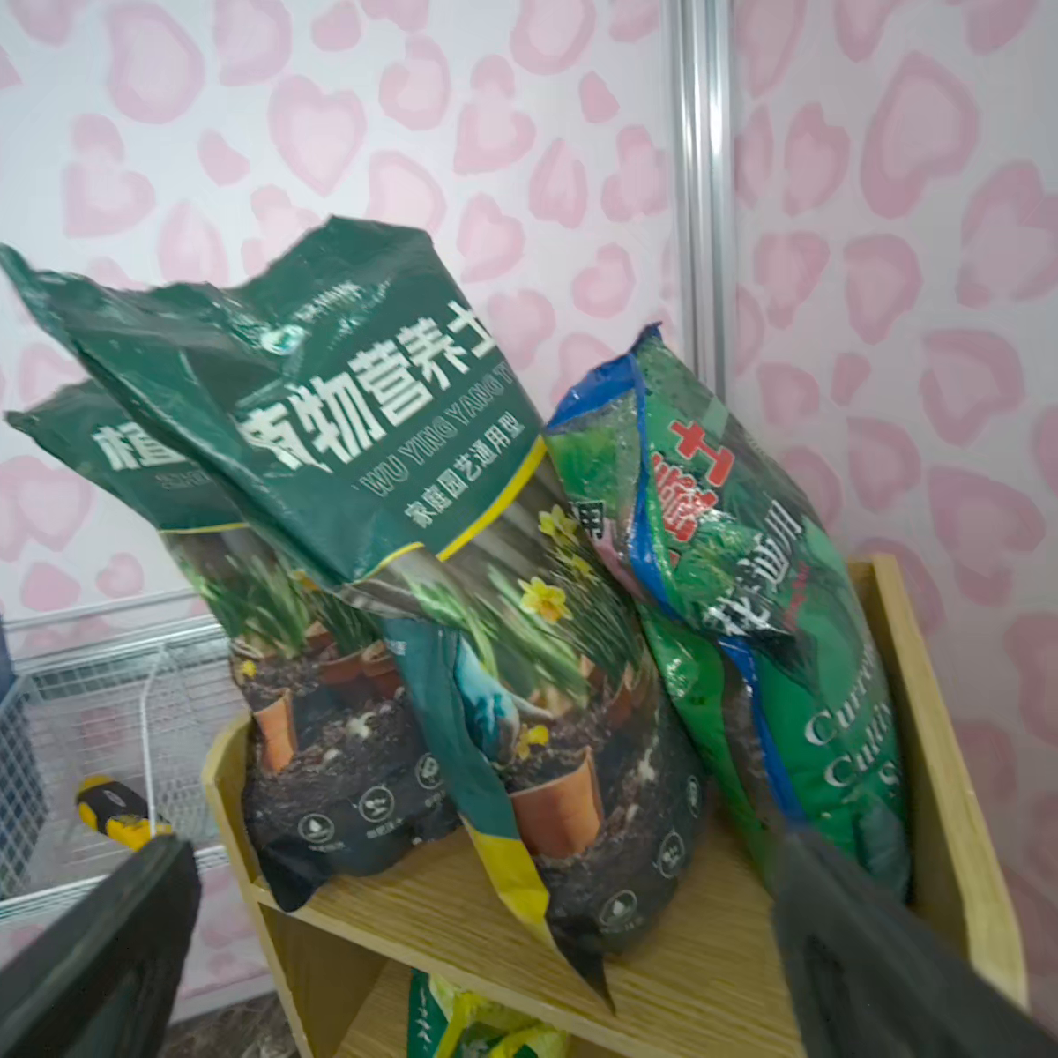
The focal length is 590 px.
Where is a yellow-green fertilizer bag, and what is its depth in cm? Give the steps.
Location: (702, 523)
Edge pixels: (663, 670), (848, 575)
Size in pixels = sqrt((848 - 663)**2 + (670 - 575)**2) = 208 px
Physical size ~ 8.8 cm
Distance = focal length * physical size / size in pixels = 590 * 8.8 / 208 = 25.0 cm
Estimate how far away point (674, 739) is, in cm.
25.6
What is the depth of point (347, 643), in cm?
28.5
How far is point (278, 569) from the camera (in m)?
0.295
